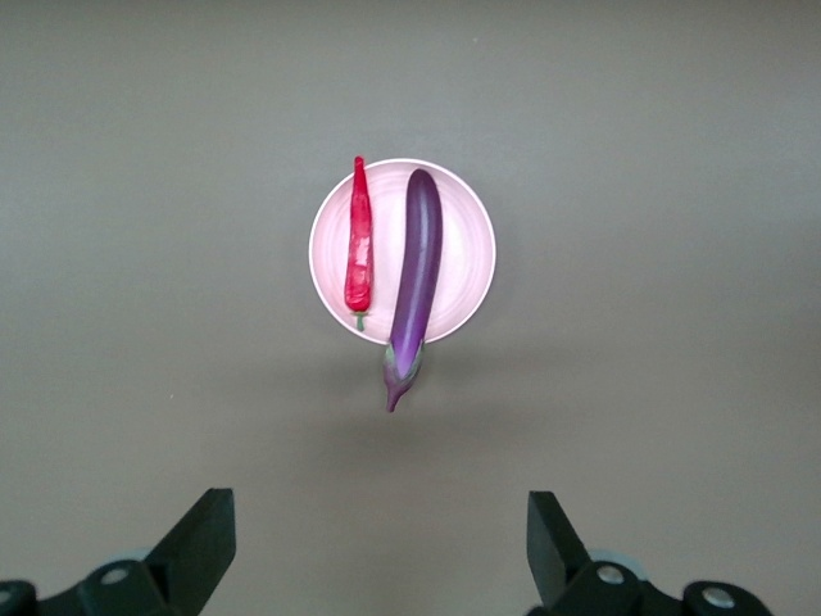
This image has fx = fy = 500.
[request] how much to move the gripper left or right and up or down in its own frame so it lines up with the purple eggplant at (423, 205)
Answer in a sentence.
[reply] The in-plane displacement from the gripper axis to the purple eggplant at (423, 205) amounts to 1.9 cm right and 13.8 cm up.
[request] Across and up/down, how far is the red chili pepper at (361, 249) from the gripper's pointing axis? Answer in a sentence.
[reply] The sideways and vertical offset from the gripper's axis to the red chili pepper at (361, 249) is 4.6 cm left and 9.7 cm up.
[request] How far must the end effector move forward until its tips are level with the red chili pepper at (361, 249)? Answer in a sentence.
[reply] For the fingertips to be even with the red chili pepper at (361, 249), the arm must advance 36.8 cm.
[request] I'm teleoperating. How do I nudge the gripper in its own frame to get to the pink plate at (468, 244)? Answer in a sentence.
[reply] Using the gripper's own axes, the move from the fingertips to the pink plate at (468, 244) is 6.9 cm right, 10.4 cm up and 38.7 cm forward.
